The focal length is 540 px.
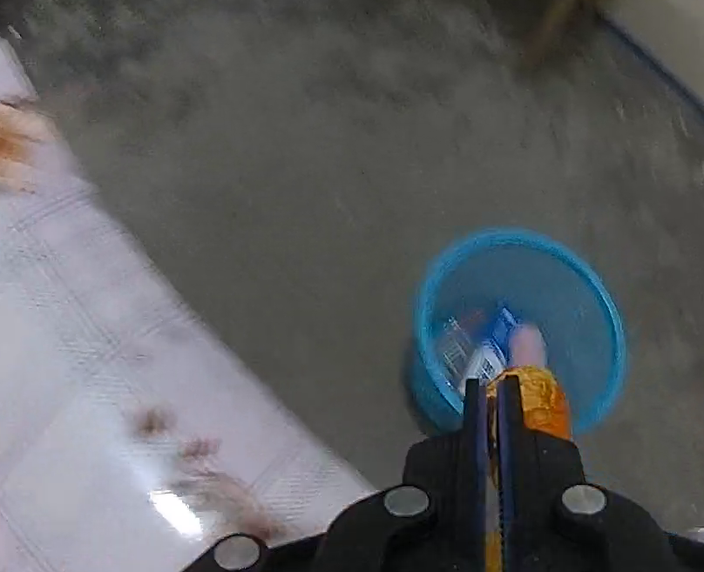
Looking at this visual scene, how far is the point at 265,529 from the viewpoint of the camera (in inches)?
8.91

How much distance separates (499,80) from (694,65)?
53.8 cm

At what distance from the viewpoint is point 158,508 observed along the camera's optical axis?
0.222 metres

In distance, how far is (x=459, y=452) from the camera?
9.1 centimetres

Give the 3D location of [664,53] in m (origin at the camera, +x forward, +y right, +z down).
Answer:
(1.077, 0.750, -0.590)

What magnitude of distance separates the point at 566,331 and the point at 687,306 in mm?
383

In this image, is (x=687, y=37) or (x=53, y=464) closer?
(x=53, y=464)

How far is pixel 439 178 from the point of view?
893mm

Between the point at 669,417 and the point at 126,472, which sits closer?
the point at 126,472

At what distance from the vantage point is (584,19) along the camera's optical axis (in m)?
1.149

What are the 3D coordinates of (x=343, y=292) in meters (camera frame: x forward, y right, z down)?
(0.791, -0.012, 0.010)

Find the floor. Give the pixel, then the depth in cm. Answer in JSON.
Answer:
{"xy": [326, 171], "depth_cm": 87.1}

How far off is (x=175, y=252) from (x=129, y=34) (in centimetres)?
50.9

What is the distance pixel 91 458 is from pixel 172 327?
80mm

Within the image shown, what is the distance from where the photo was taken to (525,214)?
0.890 meters

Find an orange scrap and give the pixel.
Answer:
(539, 399)

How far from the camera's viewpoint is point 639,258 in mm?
890

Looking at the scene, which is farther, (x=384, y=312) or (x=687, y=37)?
(x=687, y=37)

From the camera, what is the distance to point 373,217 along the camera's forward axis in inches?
33.40
